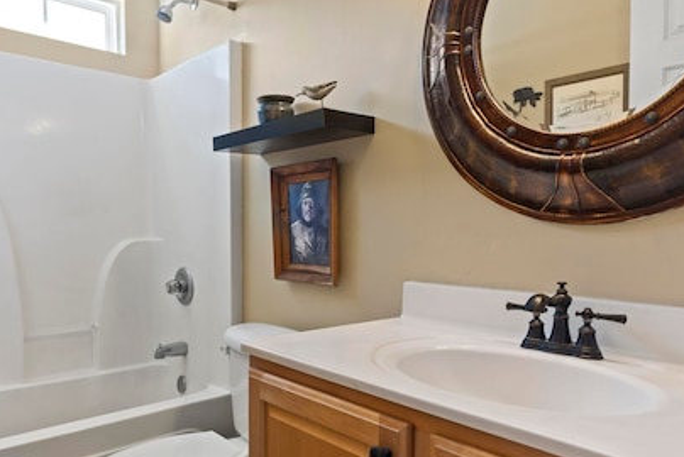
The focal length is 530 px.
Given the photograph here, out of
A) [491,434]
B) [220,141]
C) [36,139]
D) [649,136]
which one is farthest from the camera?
[36,139]

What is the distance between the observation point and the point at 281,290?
1.99m

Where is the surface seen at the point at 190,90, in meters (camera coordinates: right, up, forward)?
(-0.70, 0.63, 2.47)

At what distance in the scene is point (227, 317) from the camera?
7.10 feet

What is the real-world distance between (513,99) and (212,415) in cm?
156

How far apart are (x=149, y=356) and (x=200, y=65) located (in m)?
1.48

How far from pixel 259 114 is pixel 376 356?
1057 millimetres

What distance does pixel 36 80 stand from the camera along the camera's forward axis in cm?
253

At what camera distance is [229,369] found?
6.48 ft

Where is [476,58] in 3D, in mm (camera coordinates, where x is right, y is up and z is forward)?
(338, 426, 1398)

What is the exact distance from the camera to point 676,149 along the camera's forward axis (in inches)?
41.9

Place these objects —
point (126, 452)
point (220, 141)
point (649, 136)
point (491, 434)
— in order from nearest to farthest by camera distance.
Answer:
point (491, 434) → point (649, 136) → point (126, 452) → point (220, 141)

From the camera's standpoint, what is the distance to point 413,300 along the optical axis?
1490mm

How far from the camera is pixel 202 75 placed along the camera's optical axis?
7.77 ft

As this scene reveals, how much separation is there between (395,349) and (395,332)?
0.18 metres

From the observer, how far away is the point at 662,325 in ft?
3.48

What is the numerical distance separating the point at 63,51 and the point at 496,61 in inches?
90.0

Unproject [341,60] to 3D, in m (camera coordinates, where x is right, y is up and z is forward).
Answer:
(-0.01, 0.54, 1.78)

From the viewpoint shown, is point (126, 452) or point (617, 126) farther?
point (126, 452)

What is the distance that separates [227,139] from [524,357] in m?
1.24

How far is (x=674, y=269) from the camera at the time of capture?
3.54 ft

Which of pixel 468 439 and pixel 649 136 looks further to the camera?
pixel 649 136

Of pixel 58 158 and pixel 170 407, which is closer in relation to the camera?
pixel 170 407
